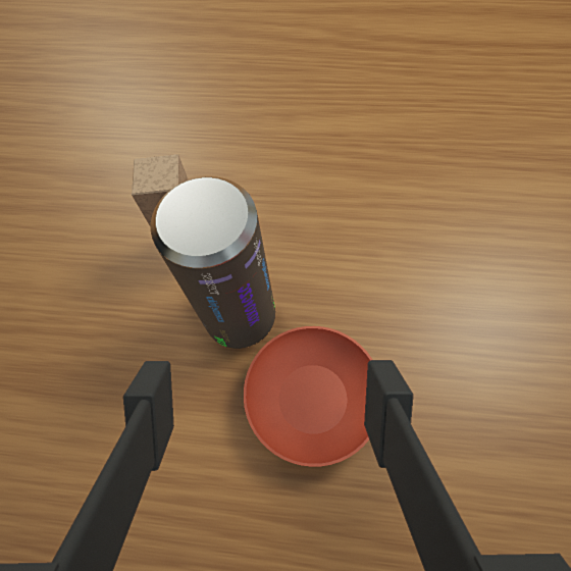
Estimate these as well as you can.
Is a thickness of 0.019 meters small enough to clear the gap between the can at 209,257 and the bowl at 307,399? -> no
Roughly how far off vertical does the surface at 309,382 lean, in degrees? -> approx. 90°
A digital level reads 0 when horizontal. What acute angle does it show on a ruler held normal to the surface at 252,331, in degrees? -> approx. 0°
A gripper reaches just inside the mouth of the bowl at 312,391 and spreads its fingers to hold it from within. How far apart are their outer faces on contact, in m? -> approx. 0.085 meters
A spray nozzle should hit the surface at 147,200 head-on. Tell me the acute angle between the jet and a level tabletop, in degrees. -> approx. 0°
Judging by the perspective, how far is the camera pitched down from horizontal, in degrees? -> approx. 65°
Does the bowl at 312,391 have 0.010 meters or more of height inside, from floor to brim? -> yes
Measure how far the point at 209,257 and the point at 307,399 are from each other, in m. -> approx. 0.142 meters
